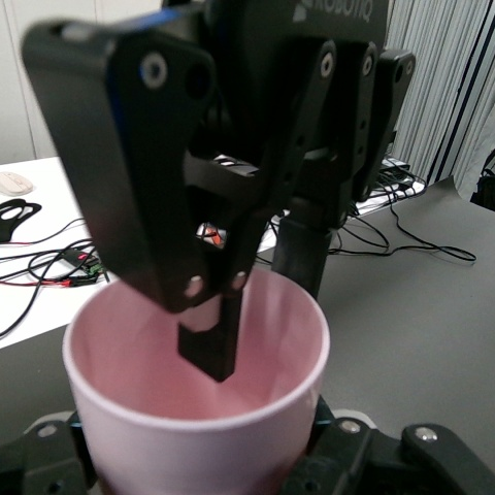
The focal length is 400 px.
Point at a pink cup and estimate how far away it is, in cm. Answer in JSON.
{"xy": [170, 430], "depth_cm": 7.7}
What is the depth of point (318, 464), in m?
0.09
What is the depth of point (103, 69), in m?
0.07
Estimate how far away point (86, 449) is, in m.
0.12
